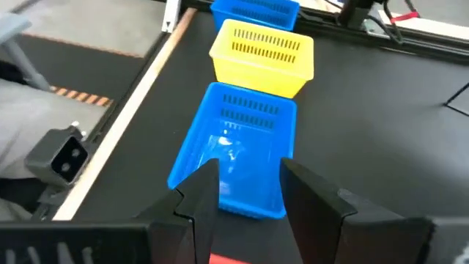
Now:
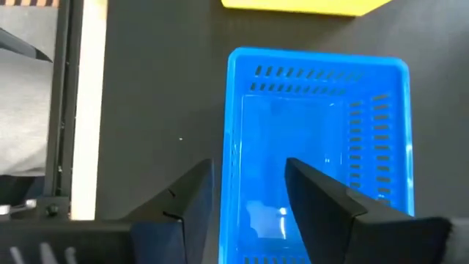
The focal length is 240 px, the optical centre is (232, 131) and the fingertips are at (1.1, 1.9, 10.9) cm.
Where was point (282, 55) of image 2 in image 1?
[237, 88]
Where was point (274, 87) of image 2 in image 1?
[233, 114]
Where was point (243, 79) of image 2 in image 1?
[215, 103]
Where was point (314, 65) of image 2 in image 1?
[254, 97]
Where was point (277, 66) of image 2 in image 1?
[233, 95]
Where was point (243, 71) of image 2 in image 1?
[216, 97]
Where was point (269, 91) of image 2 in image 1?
[231, 118]
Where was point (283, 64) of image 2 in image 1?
[237, 95]
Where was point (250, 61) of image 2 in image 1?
[221, 90]
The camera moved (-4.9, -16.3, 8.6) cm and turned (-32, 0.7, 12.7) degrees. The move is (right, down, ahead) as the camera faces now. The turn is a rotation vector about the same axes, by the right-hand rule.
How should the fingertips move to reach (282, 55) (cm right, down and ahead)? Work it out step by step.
In image 1: (237, 88)
Lens distortion: small
Without the rotation = (237, 88) rotated by (32, -0.7, -12.7) degrees = (204, -85)
Parallax in y = -85 − 55 = -140 px
Pixels from centre = -85 − 131 = -216 px
Depth = (focal length × move down − pixels from centre × move ahead) ÷ parallax = (240 × (-16.3) − (-216) × 8.6) ÷ (-140) = (-3912 − (-1857.6)) ÷ (-140) = -2054.4 ÷ (-140) = 14.7 cm
Right of the camera = (x − centre x) × depth ÷ focal length = (282 − 232) × 14.7 ÷ 240 = 3.1 cm
Down from the camera = (y − centre y) × depth ÷ focal length = (55 − 131) × 14.7 ÷ 240 = -4.7 cm
Offset = (right, down, depth) − fingertips = (3.1, -4.7, 14.7) − (1.1, 1.9, 10.9) = (2.0, -6.6, 3.8) cm
Between the fingers? no
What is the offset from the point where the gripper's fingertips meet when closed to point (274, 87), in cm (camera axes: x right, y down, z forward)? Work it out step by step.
In image 1: (233, 114)
Lens distortion: small
Without the rotation = (233, 114) rotated by (32, -0.7, -12.7) degrees = (208, -42)
Parallax in y = -42 − 87 = -129 px
Pixels from centre = -42 − 131 = -173 px
Depth = (focal length × move down − pixels from centre × move ahead) ÷ parallax = (240 × (-16.3) − (-173) × 8.6) ÷ (-129) = (-3912 − (-1487.8)) ÷ (-129) = -2424.2 ÷ (-129) = 18.8 cm
Right of the camera = (x − centre x) × depth ÷ focal length = (274 − 232) × 18.8 ÷ 240 = 3.3 cm
Down from the camera = (y − centre y) × depth ÷ focal length = (87 − 131) × 18.8 ÷ 240 = -3.4 cm
Offset = (right, down, depth) − fingertips = (3.3, -3.4, 18.8) − (1.1, 1.9, 10.9) = (2.2, -5.3, 7.9) cm
Between the fingers? no
